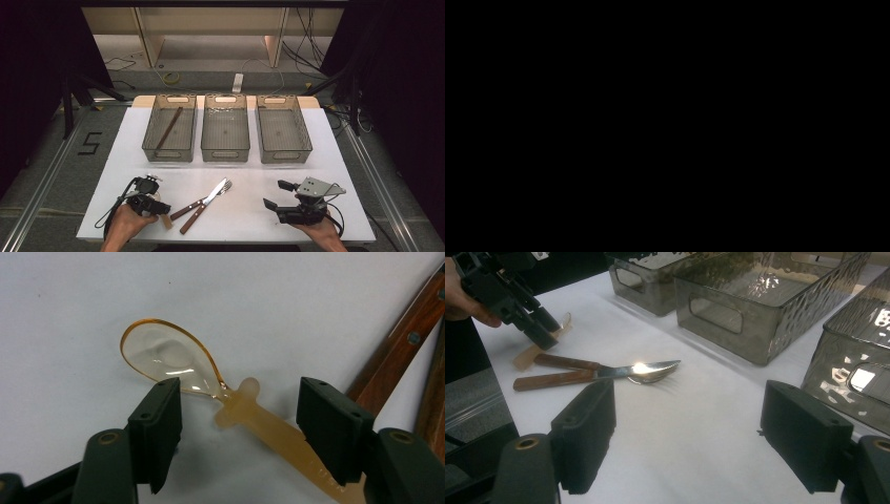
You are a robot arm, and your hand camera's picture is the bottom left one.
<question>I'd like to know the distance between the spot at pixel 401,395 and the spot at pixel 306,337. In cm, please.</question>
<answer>A straight line from the spot at pixel 401,395 to the spot at pixel 306,337 would be 5.9 centimeters long.</answer>
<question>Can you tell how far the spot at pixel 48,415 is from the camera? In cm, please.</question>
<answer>The spot at pixel 48,415 has a depth from the camera of 10.0 centimeters.</answer>
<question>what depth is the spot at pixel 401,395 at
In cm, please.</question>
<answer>Relative to the camera, the spot at pixel 401,395 sits at a depth of 11.7 centimeters.</answer>
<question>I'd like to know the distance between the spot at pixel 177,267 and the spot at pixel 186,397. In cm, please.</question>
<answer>The segment joining the spot at pixel 177,267 and the spot at pixel 186,397 has a length of 6.1 centimeters.</answer>
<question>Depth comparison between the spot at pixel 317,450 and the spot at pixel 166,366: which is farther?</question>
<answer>Of the spot at pixel 317,450 and the spot at pixel 166,366, the one farther from the camera is the spot at pixel 166,366.</answer>
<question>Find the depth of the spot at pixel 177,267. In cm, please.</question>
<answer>The camera depth at the spot at pixel 177,267 is 10.7 centimeters.</answer>
